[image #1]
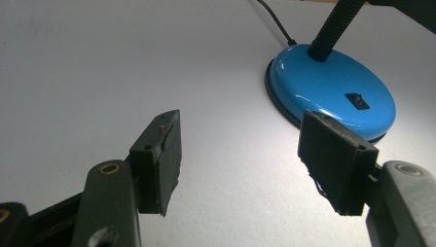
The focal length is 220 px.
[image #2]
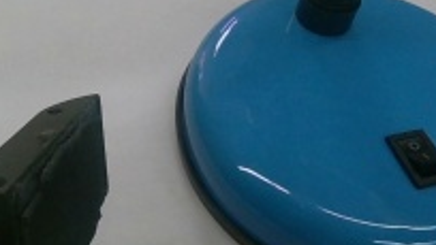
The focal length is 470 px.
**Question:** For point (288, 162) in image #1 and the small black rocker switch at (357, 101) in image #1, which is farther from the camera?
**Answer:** small black rocker switch at (357, 101) in image #1

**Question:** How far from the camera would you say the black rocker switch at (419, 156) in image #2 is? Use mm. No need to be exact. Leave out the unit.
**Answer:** 152

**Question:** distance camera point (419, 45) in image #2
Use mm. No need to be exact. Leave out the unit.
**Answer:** 189

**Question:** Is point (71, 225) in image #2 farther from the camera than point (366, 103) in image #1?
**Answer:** no

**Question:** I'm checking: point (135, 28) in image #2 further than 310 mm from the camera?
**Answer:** no

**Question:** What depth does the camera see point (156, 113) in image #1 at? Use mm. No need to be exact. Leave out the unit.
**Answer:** 191

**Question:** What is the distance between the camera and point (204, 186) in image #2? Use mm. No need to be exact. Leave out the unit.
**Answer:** 162

